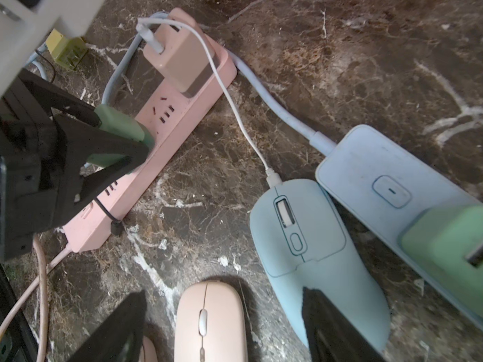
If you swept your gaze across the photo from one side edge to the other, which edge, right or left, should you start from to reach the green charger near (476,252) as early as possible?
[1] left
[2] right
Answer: 2
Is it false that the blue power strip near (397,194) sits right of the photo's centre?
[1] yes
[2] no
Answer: 2
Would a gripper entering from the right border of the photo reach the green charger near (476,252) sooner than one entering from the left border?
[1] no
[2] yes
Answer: 2
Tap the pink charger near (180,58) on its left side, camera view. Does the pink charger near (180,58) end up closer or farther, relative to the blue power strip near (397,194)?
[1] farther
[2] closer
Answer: 2
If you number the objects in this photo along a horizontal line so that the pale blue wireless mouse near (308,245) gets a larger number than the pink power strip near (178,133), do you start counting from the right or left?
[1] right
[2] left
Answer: 2
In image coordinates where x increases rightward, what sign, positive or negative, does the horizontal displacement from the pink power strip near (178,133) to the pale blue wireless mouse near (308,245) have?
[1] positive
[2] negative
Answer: 1
